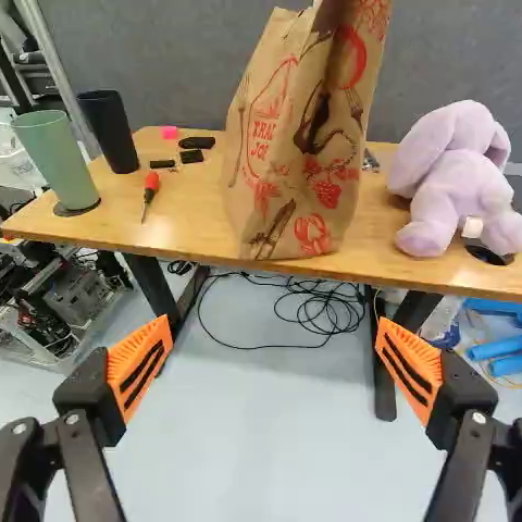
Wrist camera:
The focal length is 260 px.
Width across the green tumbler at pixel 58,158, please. around 8.2 cm
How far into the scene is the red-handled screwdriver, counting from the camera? around 58.4 cm
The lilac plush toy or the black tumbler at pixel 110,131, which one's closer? the lilac plush toy
